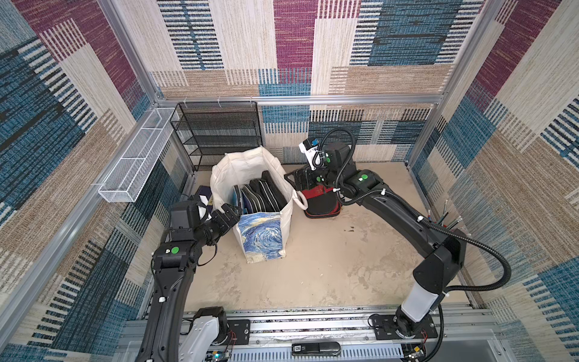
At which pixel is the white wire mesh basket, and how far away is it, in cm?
(128, 178), 72.5 cm
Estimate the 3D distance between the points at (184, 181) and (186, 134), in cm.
25.9
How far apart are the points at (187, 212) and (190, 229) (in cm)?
3.9
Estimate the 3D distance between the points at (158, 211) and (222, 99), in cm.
54.5
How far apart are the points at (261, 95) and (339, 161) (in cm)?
55.7
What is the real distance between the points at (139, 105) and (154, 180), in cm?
29.1
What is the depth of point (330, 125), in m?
1.093
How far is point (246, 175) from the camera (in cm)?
97.9
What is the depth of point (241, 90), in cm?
93.8
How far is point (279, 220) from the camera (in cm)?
74.1
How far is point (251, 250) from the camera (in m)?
0.845
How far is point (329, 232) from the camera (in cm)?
98.5
